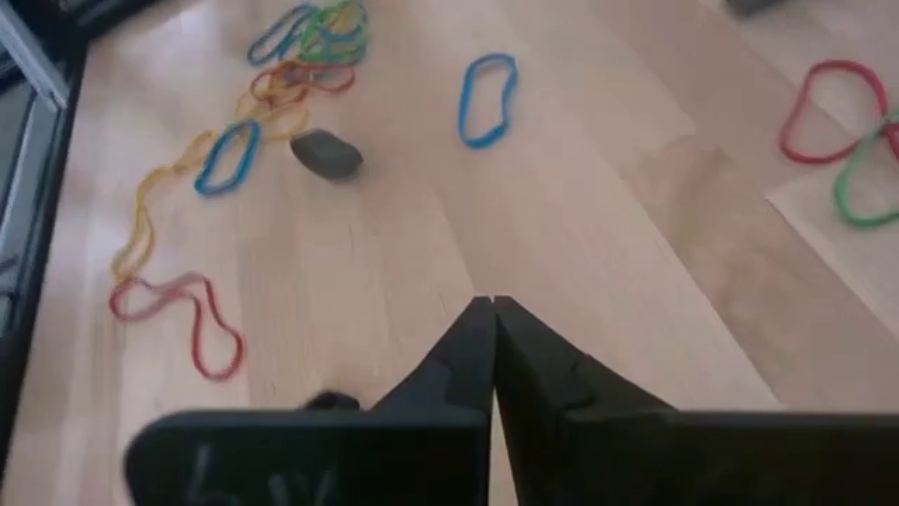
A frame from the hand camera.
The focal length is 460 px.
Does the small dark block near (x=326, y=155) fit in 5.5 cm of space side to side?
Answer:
Yes.
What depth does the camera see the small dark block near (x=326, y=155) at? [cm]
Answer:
29.2 cm.
